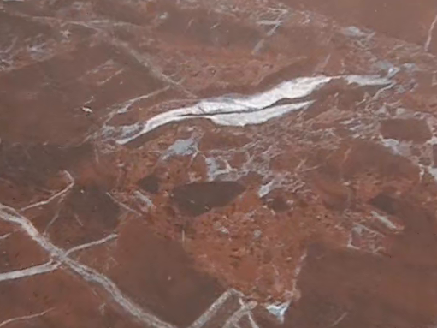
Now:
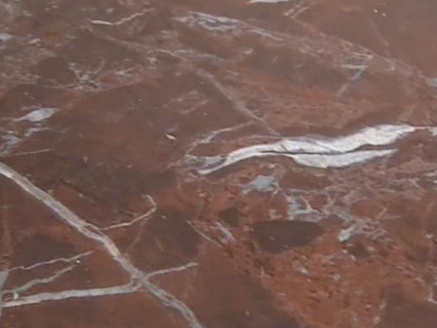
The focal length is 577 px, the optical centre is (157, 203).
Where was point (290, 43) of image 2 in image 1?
[205, 4]
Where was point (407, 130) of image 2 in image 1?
[323, 81]
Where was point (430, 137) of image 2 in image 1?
[346, 85]
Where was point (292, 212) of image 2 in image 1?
[211, 173]
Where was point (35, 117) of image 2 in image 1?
out of view
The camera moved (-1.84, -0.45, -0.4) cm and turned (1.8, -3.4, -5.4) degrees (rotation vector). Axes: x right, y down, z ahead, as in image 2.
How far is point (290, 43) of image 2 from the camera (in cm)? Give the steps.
Match in image 1: (205, 4)
Lens distortion: small, but non-square pixels can throw off triangulation
Estimated depth ≈ 29.8 cm
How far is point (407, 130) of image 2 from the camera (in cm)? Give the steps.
Match in image 1: (323, 81)
Lens distortion: small, but non-square pixels can throw off triangulation
Estimated depth ≈ 25.8 cm
